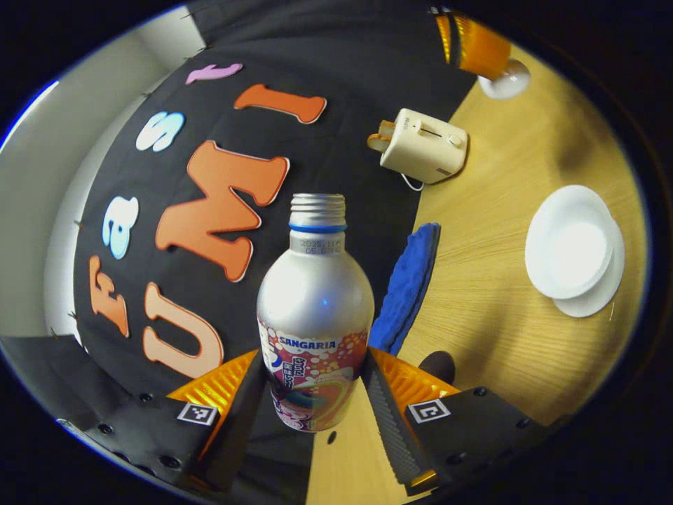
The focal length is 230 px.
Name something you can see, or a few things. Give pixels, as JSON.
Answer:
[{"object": "teacup", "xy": [574, 249]}, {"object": "silver water bottle", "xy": [314, 308]}, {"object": "lid", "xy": [508, 80]}]

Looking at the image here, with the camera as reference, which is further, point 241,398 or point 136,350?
point 136,350

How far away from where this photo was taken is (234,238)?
503mm

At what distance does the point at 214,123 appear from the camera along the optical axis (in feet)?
1.628

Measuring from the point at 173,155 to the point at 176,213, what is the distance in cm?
22.4

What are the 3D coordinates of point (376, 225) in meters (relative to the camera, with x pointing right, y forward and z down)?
(0.104, 0.564, -0.078)

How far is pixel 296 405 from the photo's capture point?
0.339 feet

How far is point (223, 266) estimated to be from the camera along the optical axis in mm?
494

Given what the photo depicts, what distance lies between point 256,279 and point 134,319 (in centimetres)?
42.8

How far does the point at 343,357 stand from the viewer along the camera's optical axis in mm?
99

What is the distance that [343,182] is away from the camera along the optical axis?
1.808 ft

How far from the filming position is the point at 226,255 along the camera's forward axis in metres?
0.496

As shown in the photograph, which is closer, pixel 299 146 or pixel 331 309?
pixel 331 309

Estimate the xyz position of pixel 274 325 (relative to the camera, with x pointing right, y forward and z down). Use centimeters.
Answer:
(-2.8, 9.4, 3.8)

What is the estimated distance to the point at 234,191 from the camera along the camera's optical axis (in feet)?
1.665

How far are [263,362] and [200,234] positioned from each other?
495 millimetres

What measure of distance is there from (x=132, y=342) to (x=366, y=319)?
75.4cm

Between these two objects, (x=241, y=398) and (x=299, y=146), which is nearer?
(x=241, y=398)
